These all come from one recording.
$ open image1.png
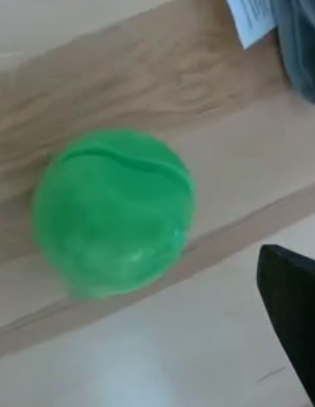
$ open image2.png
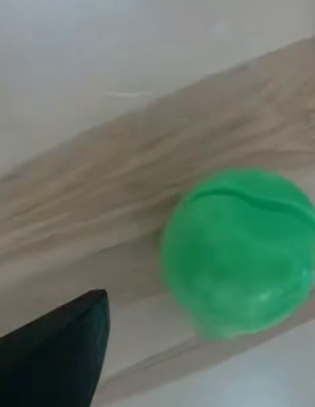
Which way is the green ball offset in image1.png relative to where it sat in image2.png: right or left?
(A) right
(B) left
(B)
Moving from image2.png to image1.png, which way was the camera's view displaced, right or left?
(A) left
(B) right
(B)
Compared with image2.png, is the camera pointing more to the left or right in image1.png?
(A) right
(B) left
(A)
